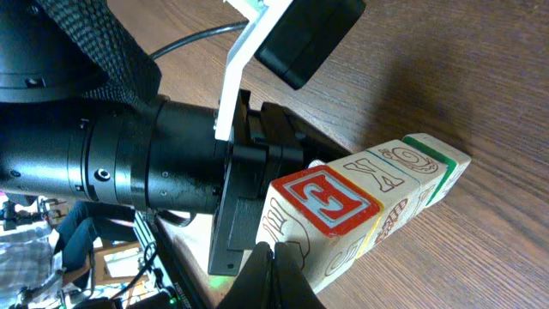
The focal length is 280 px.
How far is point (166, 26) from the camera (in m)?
0.407
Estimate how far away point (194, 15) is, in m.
0.350
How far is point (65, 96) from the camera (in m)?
0.101
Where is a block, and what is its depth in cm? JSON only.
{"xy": [321, 214], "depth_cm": 8.7}
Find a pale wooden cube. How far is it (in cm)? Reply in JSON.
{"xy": [393, 188], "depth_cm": 10.8}
